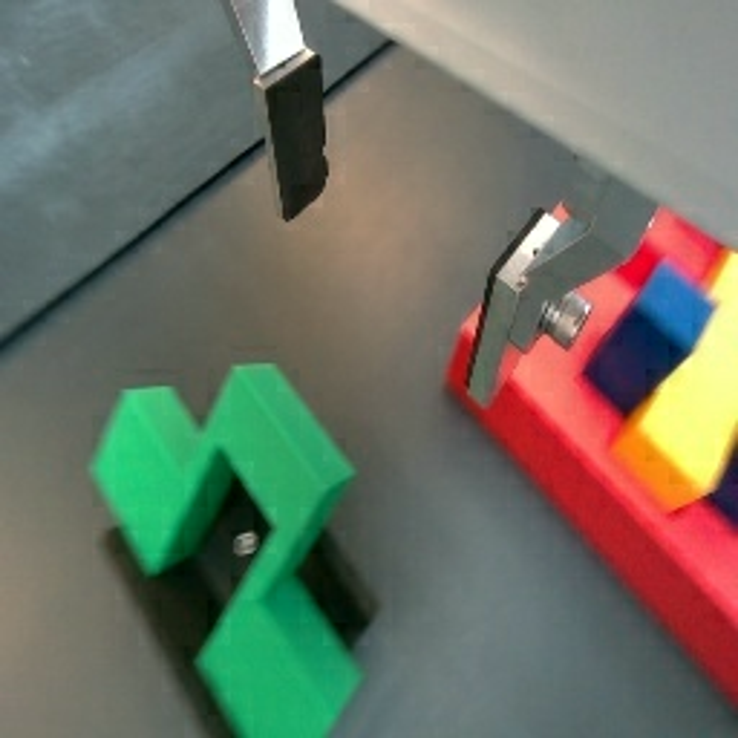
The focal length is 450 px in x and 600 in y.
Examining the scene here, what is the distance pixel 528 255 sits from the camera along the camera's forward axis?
113 mm

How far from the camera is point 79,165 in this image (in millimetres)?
312

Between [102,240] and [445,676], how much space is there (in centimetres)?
31.6

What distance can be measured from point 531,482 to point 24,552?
0.310 m

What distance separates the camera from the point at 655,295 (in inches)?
8.52

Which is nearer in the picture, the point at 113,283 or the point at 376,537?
the point at 376,537

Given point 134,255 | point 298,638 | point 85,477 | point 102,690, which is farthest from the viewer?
point 134,255

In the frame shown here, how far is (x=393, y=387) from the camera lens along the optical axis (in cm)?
31.2

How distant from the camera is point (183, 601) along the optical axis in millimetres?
234

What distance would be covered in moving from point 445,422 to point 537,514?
73mm

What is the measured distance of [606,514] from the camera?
9.93 inches

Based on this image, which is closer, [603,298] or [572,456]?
[572,456]

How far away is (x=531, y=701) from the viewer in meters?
0.248

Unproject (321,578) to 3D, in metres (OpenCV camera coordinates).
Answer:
(-0.021, 0.085, 0.244)

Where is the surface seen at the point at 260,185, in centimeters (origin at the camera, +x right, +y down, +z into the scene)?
(-8.3, -11.3, 37.1)

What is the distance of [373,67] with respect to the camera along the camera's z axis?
0.434 meters

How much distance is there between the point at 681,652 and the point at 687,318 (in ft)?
0.506

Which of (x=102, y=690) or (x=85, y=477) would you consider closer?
(x=102, y=690)

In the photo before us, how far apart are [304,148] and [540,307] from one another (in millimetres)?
87

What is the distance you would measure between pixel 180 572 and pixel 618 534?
24.5cm

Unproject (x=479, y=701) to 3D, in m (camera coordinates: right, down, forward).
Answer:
(0.066, 0.138, 0.246)

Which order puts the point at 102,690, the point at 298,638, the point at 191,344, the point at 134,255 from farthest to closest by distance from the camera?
the point at 134,255
the point at 191,344
the point at 102,690
the point at 298,638

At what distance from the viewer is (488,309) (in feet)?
0.397
